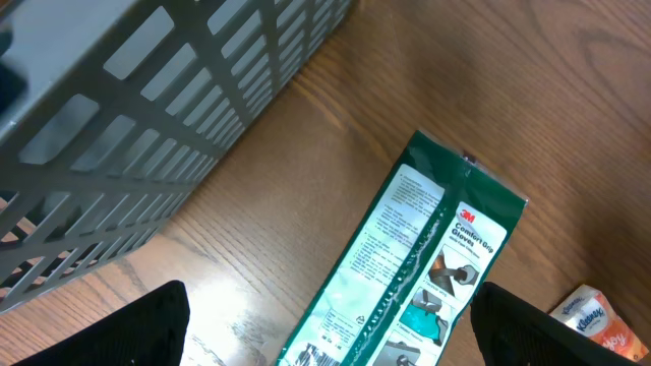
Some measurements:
Compared with the fingertips, the packet at pixel (432, 233) sits off to the side by 0.104m right.
Projected onto the approach axis, the distance from the fingertips to the packet at pixel (432, 233) comes to 0.202m.
